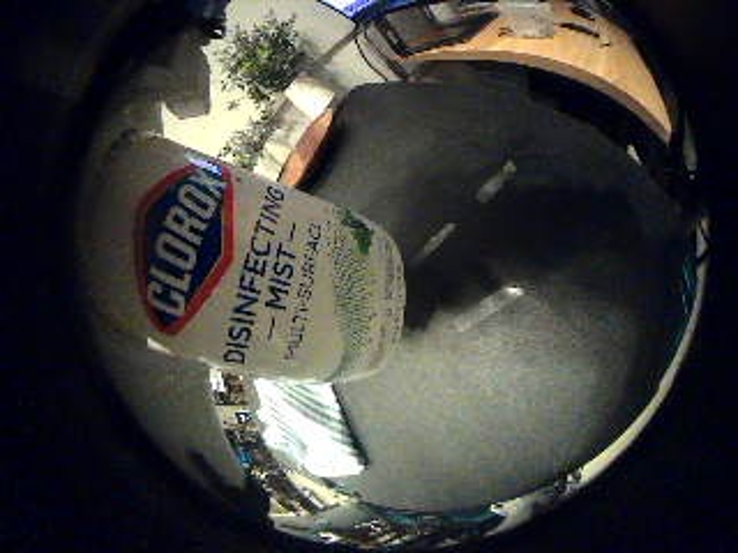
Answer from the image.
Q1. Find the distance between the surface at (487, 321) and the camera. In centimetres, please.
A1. The camera is 9.7 centimetres from the surface at (487, 321).

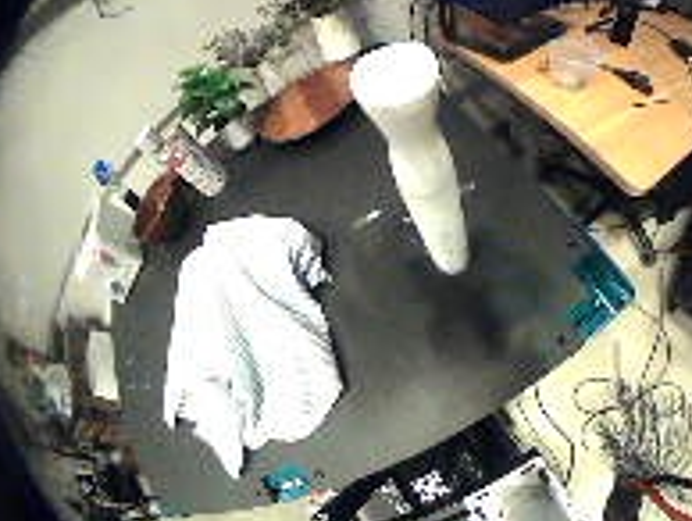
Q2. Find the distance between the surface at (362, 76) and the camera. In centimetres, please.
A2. The camera is 13.8 centimetres from the surface at (362, 76).

